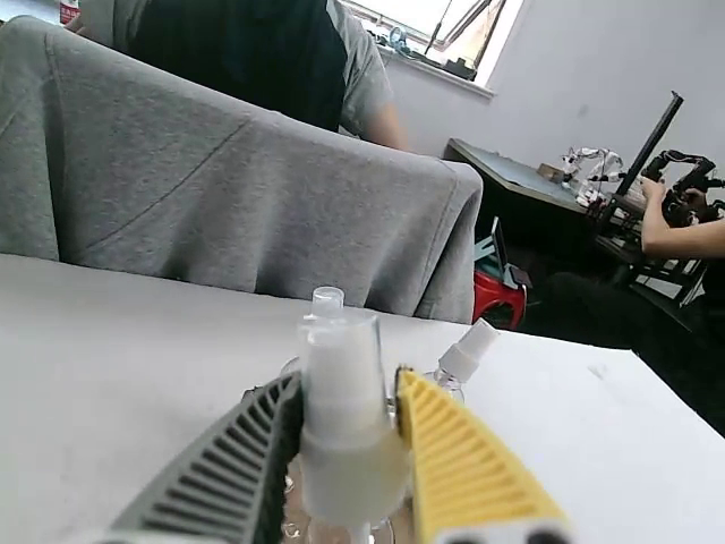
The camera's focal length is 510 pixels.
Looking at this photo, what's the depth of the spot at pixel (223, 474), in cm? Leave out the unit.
8.8
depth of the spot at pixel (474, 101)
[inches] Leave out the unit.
80.5
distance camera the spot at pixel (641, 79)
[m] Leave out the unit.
2.162
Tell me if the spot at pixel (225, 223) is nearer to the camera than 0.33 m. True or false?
False
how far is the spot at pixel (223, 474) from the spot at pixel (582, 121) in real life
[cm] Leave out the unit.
242.1
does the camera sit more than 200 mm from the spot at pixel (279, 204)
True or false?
True
